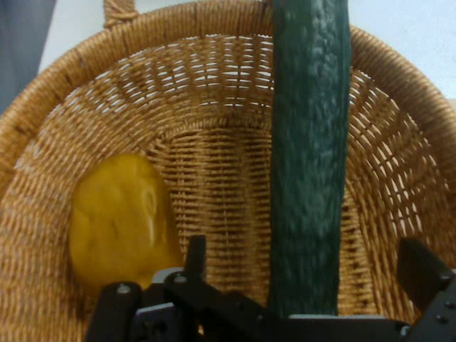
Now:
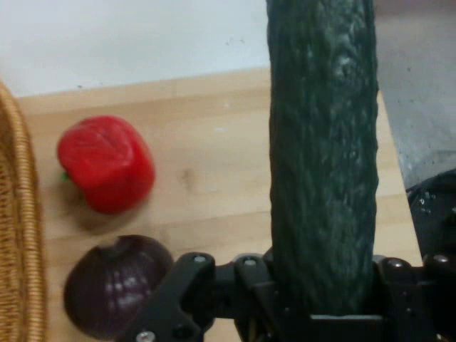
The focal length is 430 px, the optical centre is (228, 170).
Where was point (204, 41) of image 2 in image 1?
out of view
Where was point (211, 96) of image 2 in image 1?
out of view
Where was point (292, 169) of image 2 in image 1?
moved
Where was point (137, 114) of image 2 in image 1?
out of view
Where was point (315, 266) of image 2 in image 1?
moved
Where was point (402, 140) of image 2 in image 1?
out of view
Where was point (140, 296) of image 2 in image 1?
out of view
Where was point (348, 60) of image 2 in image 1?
moved
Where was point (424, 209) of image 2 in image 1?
out of view
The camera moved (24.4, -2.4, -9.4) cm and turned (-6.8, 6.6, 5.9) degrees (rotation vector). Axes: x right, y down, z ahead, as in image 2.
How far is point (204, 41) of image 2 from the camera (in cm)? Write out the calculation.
Same point in image 1: out of view, so can't triangulate
Depth ≈ 42.8 cm
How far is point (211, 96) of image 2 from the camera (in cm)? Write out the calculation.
Same point in image 1: out of view, so can't triangulate
Depth ≈ 40.8 cm
